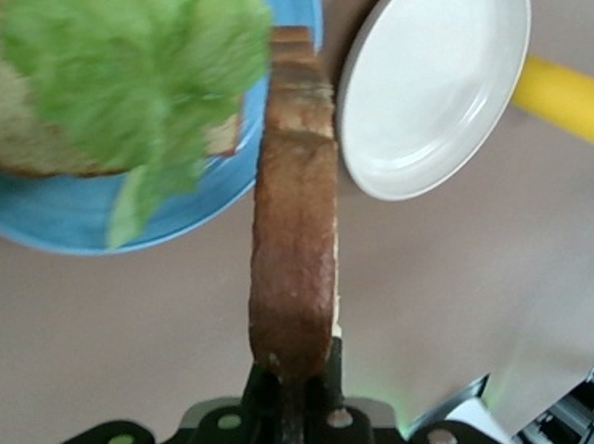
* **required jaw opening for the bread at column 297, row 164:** 1.7 centimeters.
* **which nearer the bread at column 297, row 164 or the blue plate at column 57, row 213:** The bread.
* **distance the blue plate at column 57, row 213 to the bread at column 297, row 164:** 22.5 centimeters.
